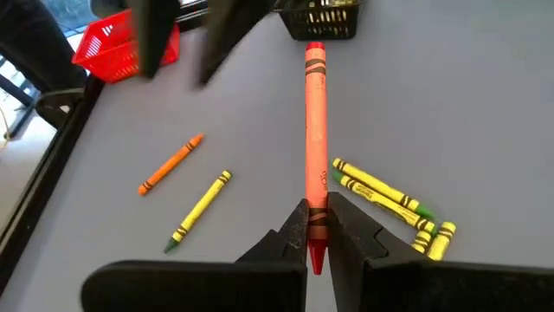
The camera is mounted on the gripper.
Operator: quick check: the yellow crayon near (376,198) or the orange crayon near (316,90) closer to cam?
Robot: The orange crayon
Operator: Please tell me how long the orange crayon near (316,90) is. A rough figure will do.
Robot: 0.09 meters
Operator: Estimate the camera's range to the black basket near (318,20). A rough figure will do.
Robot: 0.35 meters
